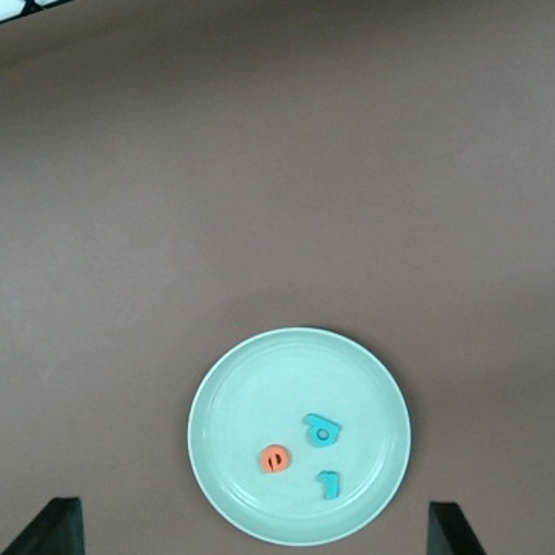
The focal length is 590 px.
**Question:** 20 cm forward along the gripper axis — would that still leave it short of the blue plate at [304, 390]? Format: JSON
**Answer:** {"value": true}

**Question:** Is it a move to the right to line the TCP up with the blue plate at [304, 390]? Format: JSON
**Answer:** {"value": true}

